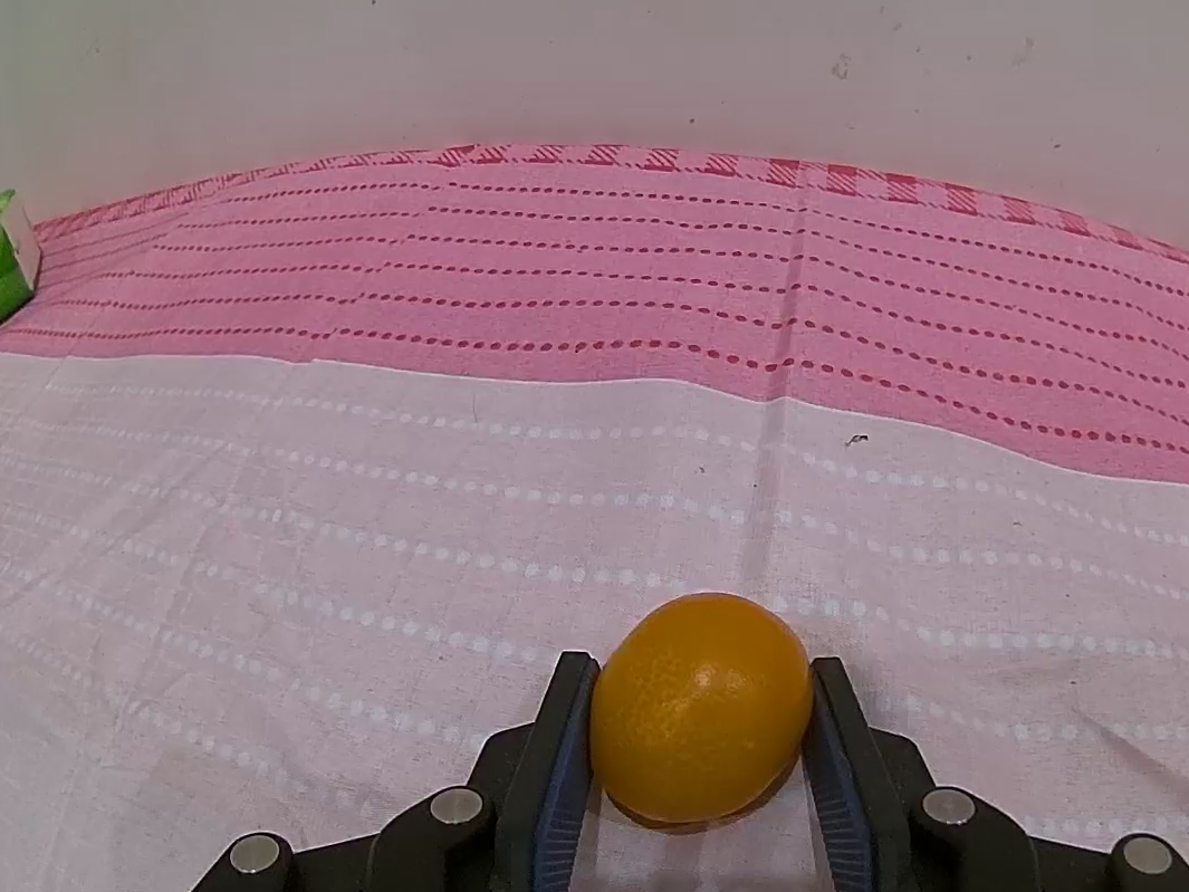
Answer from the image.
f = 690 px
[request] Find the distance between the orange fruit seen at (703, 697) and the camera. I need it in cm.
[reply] 9.7 centimetres
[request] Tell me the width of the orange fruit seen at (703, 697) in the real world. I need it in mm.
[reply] 34 millimetres
